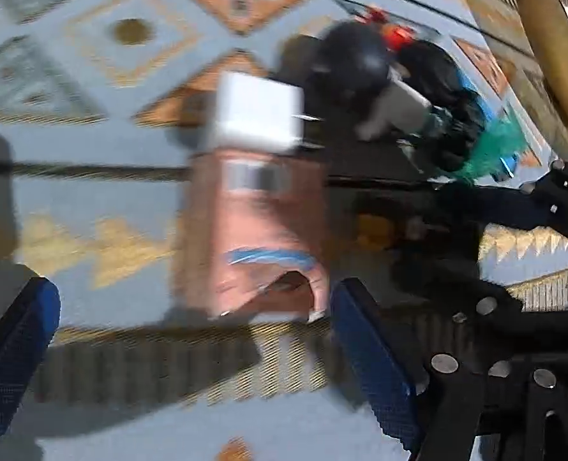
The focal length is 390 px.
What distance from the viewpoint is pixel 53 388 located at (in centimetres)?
11.4

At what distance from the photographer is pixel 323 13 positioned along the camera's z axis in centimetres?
19.2

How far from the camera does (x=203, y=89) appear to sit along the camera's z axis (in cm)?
15.5

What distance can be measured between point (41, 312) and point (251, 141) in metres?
0.088

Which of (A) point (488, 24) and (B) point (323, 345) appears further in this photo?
(A) point (488, 24)

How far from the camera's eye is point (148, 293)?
134 mm

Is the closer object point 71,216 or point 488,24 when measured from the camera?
point 71,216

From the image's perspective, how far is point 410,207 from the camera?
190mm

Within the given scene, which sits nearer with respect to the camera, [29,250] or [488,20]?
[29,250]

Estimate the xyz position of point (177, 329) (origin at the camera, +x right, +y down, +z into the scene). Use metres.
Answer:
(-0.037, 0.037, 0.136)

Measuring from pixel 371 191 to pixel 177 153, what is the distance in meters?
0.090

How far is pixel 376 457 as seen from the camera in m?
0.164

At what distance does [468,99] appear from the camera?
0.181 metres

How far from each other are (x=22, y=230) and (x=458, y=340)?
211 millimetres

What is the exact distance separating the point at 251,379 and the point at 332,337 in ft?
0.127

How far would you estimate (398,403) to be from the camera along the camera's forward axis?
80mm

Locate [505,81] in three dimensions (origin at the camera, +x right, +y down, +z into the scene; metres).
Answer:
(0.183, -0.107, 0.261)
